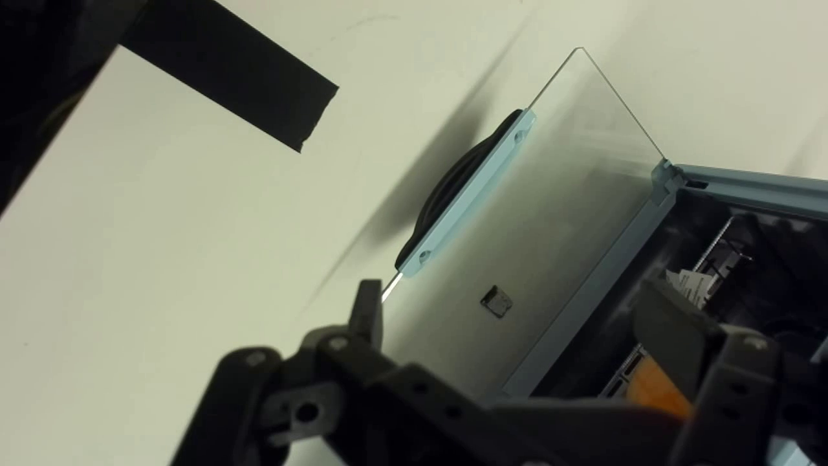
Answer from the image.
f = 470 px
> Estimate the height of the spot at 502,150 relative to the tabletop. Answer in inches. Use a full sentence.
The spot at 502,150 is 1.8 inches above the tabletop.
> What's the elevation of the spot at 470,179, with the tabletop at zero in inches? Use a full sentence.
The spot at 470,179 is 1.7 inches above the tabletop.
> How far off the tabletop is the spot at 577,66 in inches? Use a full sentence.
Relative to the tabletop, the height of the spot at 577,66 is 0.0 inches.
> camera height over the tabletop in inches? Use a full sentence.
The camera is 12.7 inches above the tabletop.
